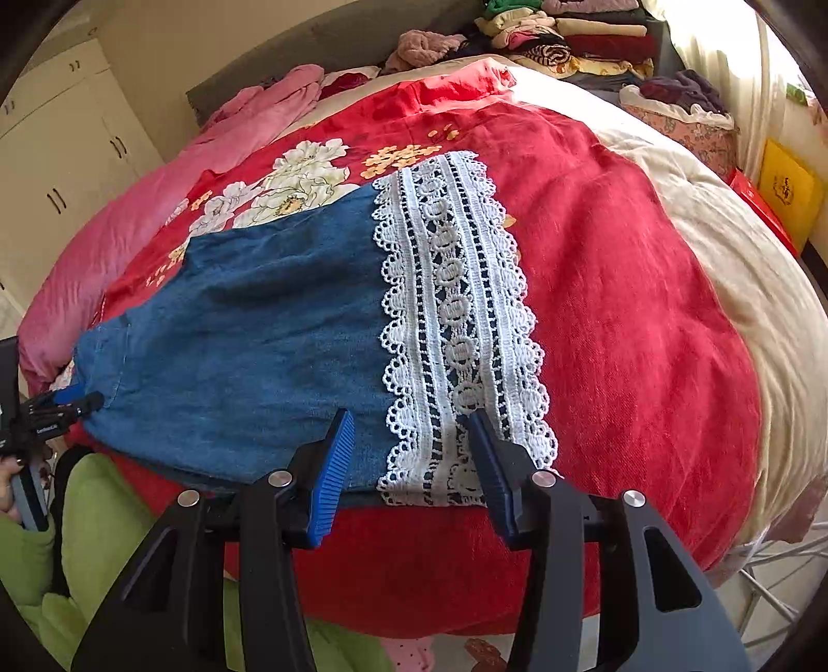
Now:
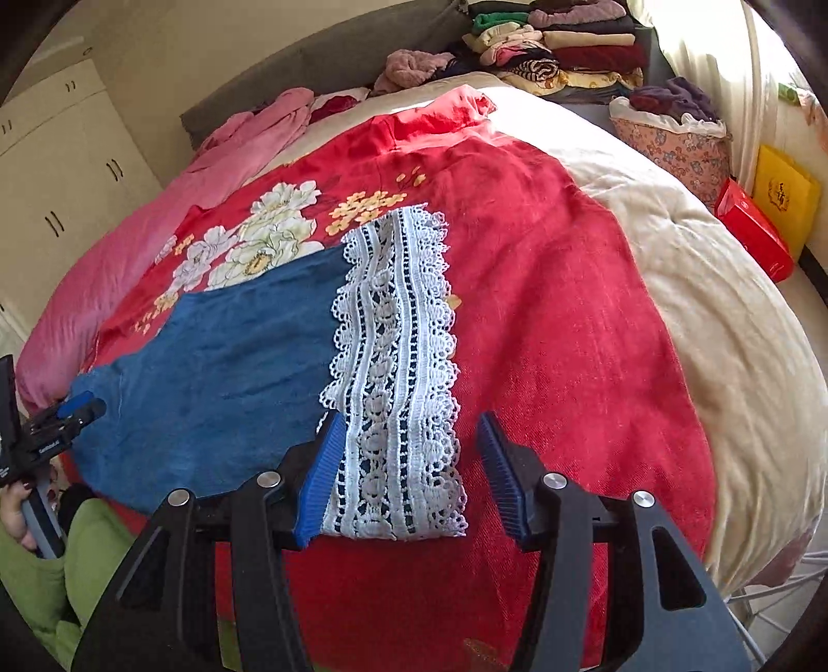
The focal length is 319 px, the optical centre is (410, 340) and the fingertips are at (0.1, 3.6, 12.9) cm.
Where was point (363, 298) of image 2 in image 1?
[415, 226]
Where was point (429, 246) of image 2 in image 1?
[484, 179]
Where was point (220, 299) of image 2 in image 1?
[246, 239]
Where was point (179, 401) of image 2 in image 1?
[199, 349]
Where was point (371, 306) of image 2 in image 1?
[425, 236]
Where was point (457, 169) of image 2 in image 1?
[492, 124]
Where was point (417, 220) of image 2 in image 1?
[465, 155]
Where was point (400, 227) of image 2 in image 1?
[446, 160]
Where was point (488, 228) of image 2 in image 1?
[533, 166]
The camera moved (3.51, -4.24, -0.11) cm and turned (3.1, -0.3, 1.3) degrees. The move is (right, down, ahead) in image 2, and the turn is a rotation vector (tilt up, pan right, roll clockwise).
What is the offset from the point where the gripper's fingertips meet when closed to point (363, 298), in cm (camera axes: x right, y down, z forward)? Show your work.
Same point in image 1: (415, 226)
Lens distortion: too large to triangulate
Depth by eye: about 18.7 cm
Right of the camera = (x - centre x) * depth / focal length = (363 - 410) * 18.7 / 319 = -2.8 cm
Down from the camera = (y - centre y) * depth / focal length = (298 - 340) * 18.7 / 319 = -2.5 cm
Offset = (right, down, depth) - fingertips = (-2.8, -2.5, 18.7) - (0.1, 3.6, 12.9) = (-2.9, -6.1, 5.8) cm
Would the fingertips close on that exact spot? no
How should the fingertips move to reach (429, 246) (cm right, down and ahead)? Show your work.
Same point in image 1: (484, 179)
Lens distortion: too large to triangulate
Depth by eye: about 19.3 cm
Right of the camera: about 1.2 cm
Down from the camera: about -5.9 cm
Offset = (right, down, depth) - fingertips = (1.2, -5.9, 19.3) - (0.1, 3.6, 12.9) = (1.1, -9.5, 6.4) cm
Would the fingertips close on that exact spot? no
